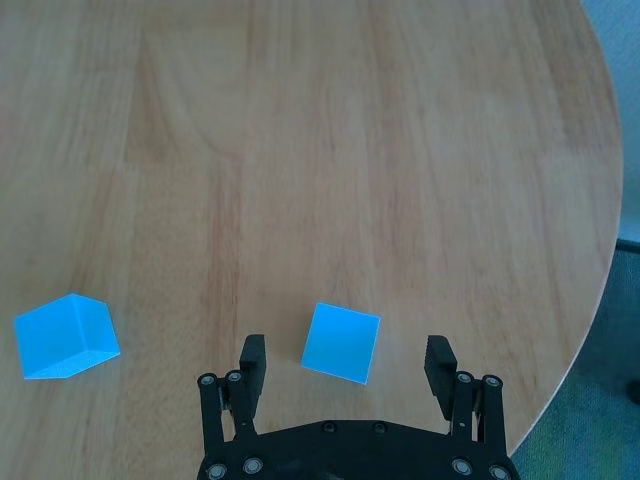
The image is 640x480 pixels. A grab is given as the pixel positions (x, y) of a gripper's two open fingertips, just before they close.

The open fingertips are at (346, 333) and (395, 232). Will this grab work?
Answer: No

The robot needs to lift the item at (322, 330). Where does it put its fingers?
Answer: [[289, 331], [392, 357]]

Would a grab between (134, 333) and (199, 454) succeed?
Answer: No

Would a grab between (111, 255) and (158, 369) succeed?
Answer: No

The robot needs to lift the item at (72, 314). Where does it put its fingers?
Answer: [[13, 362], [145, 312]]

